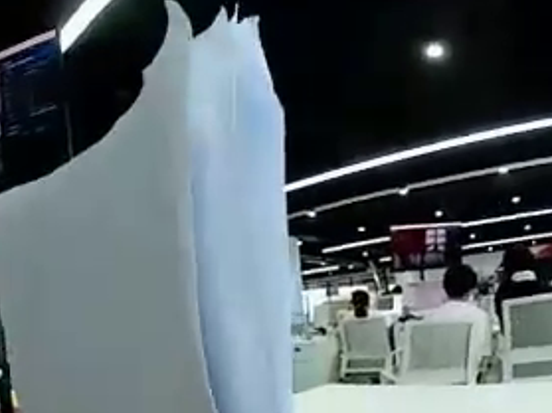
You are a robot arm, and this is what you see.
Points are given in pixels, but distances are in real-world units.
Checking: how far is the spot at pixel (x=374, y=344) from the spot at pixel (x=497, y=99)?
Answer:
271 cm
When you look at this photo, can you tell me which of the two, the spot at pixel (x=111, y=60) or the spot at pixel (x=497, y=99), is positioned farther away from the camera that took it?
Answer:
the spot at pixel (x=497, y=99)
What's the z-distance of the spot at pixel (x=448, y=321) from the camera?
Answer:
219 cm
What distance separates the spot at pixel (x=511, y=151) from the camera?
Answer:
475 cm
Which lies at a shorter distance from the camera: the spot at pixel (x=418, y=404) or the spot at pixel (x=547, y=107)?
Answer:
the spot at pixel (x=418, y=404)
